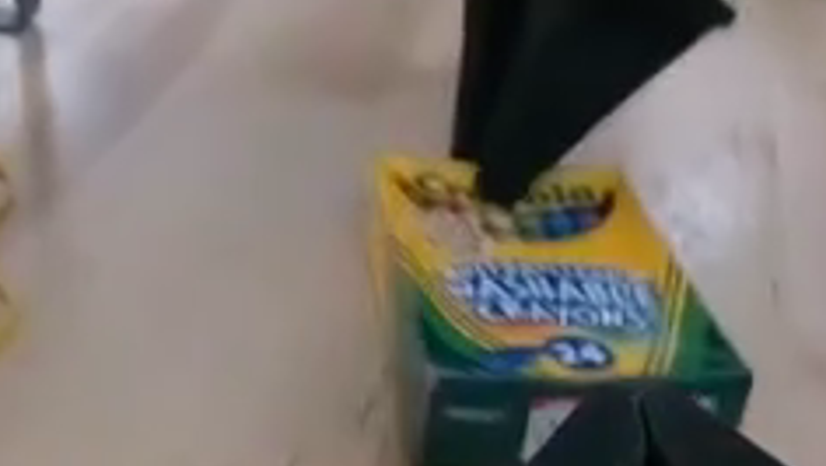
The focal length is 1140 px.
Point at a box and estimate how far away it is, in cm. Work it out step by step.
Location: (540, 306)
Edges: (389, 325), (682, 279)
Size in the image = √((682 − 389)² + (325 − 279)²) = 297 px
Real size ≈ 7.1 cm
Distance = focal length × real size / size in the image = 1140 × 7.1 / 297 = 27.3 cm
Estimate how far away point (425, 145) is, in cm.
36.7
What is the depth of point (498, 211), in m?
0.289
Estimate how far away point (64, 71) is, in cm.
37.3
